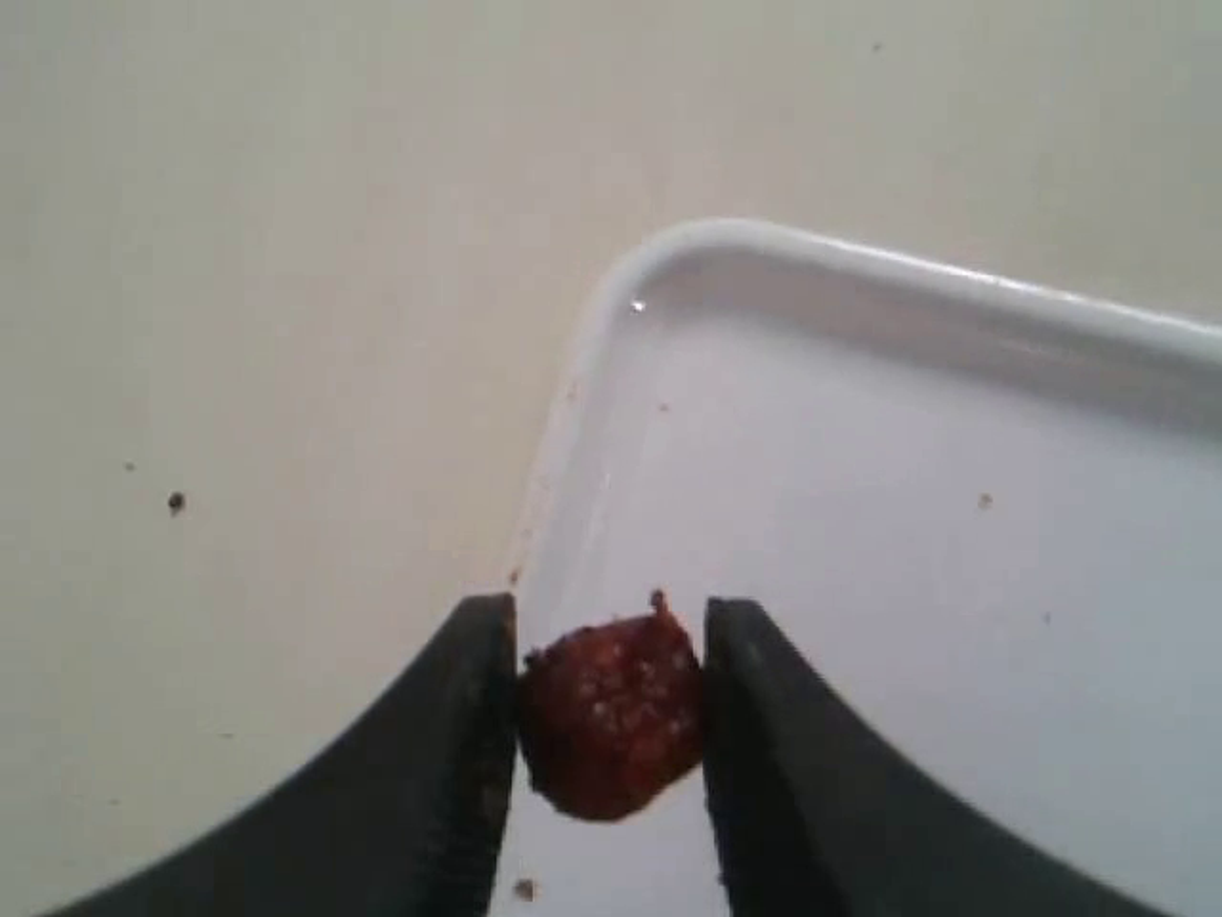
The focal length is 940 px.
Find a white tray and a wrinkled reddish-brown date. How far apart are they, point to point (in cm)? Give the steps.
White tray: pixel (951, 469), depth ≈ 18.6 cm
Wrinkled reddish-brown date: pixel (608, 698), depth ≈ 11.1 cm
Offset across the image ≈ 7.2 cm
Depth offset = 18.6 - 11.1 = 7.5 cm
Distance = √(offset across the image² + depth offset²) = √(7.2² + 7.5²) = 10.4 cm
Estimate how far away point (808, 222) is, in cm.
20.0
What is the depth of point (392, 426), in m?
0.22
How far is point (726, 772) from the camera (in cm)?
10.2
